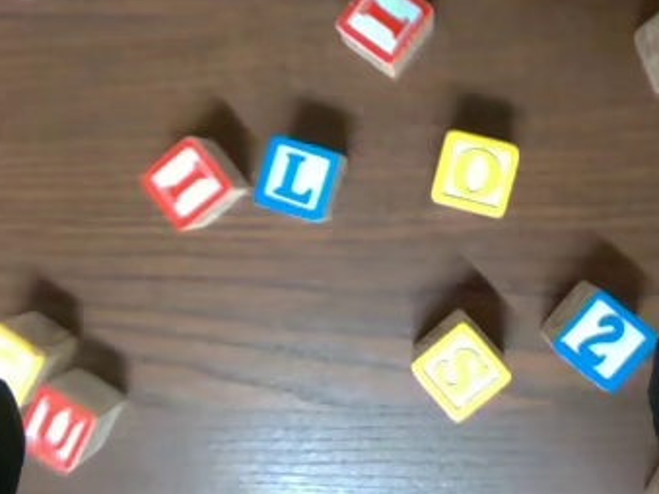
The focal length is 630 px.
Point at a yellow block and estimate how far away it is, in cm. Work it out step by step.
Pixel: (477, 168)
Edges: (466, 211), (485, 137)
Size in the image = sqrt((485 - 466)^2 + (211 - 137)^2) = 76 px
True size ≈ 3.0 cm
Depth = focal length * true size / size in the image = 630 * 3.0 / 76 = 24.9 cm
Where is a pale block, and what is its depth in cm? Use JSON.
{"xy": [28, 349], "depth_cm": 28.2}
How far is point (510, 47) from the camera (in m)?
0.28
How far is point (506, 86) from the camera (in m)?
0.28
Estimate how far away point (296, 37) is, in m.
0.29
